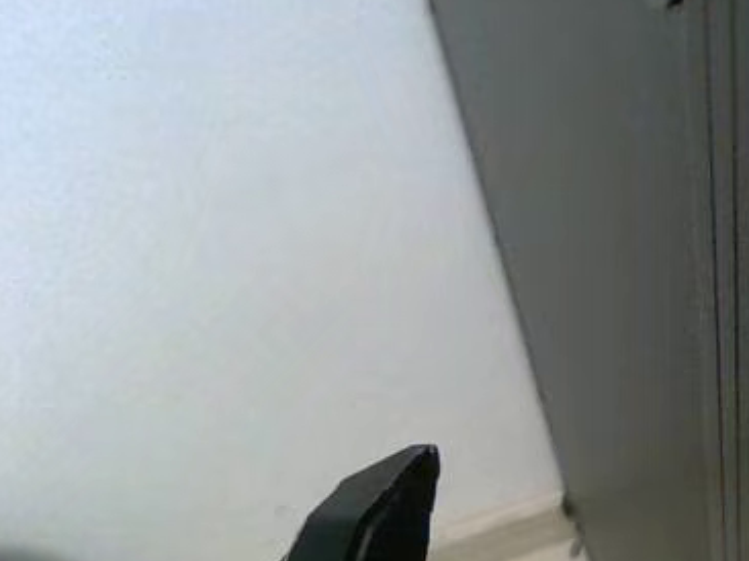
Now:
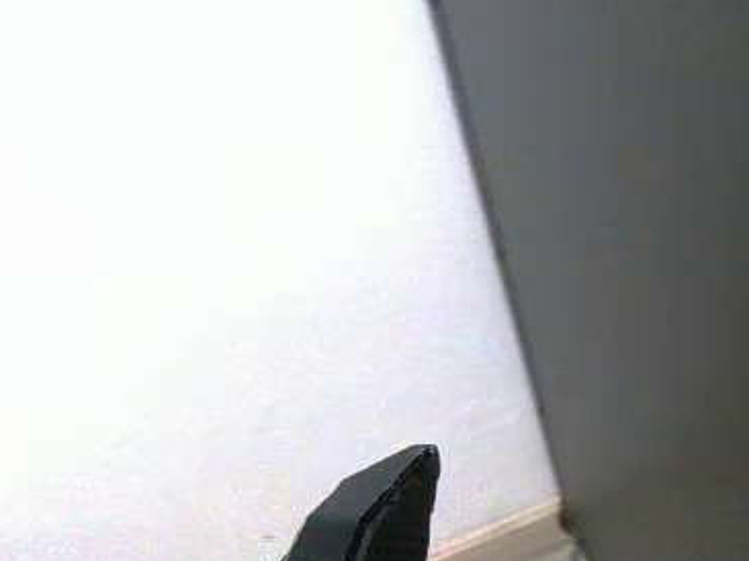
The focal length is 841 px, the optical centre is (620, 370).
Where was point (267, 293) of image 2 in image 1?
[275, 269]
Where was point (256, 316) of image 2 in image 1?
[266, 290]
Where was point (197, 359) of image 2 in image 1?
[211, 328]
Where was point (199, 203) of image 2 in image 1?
[212, 181]
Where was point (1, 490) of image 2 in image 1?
[32, 439]
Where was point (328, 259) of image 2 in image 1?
[333, 239]
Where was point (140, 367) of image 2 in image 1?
[158, 332]
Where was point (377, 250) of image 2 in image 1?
[380, 234]
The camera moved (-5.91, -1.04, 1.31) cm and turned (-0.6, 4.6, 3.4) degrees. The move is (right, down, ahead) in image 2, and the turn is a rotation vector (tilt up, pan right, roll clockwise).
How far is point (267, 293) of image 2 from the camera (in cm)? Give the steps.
Match in image 1: (275, 269)
Lens distortion: small
With the camera's turn undone = (275, 269) rotated by (0.6, -4.6, -3.4) degrees = (187, 280)
Disparity in x = 187 - 267 = -80 px
Pixels from centre = 187 - 620 = -433 px
Depth = (focal length * move right - pixels from centre * move ahead) / disparity = (841 * (-5.91) - (-433) * 1.31) / (-80) = (-4970.31 - (-567.23)) / (-80) = -4403.08 / (-80) = 55.0 cm
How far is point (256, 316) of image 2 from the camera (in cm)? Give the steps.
Match in image 1: (266, 290)
Lens distortion: small
With the camera's turn undone = (266, 290) rotated by (0.6, -4.6, -3.4) degrees = (179, 302)
Disparity in x = 179 - 256 = -77 px
Pixels from centre = 179 - 620 = -441 px
Depth = (focal length * move right - pixels from centre * move ahead) / disparity = (841 * (-5.91) - (-441) * 1.31) / (-77) = (-4970.31 - (-577.71)) / (-77) = -4392.6 / (-77) = 57.0 cm
